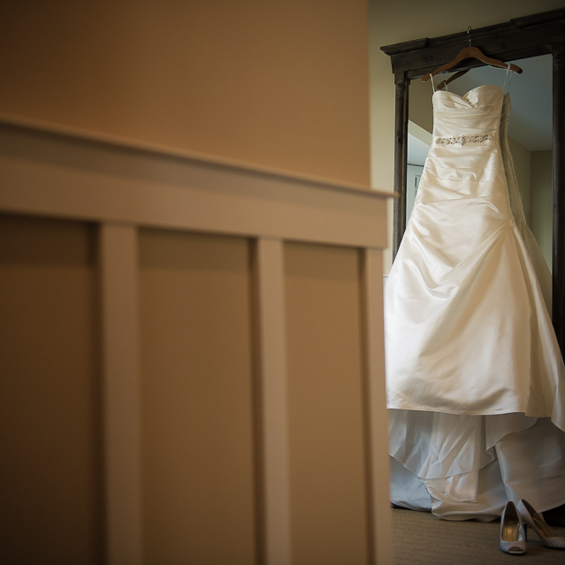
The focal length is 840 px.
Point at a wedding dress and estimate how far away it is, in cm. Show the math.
Location: (477, 336)
Edge pixels: (459, 95), (487, 516)
Span in pixels = √((487 − 459)² + (516 − 95)²) = 422 px
Actual span ≈ 166.8 cm
Distance = focal length × actual span / span in pixels = 840 × 166.8 / 422 = 332.0 cm
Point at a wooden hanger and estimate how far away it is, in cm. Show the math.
Location: (471, 55)
Edge pixels: (423, 75), (523, 69)
Span in pixels = √((523 − 423)² + (75 − 69)²) = 100 px
Actual span ≈ 42.6 cm
Distance = focal length × actual span / span in pixels = 840 × 42.6 / 100 = 357.8 cm
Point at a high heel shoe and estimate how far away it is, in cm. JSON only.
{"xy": [542, 527], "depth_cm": 301.7}
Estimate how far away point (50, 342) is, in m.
1.579
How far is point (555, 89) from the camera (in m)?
3.504
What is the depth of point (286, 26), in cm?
186.5
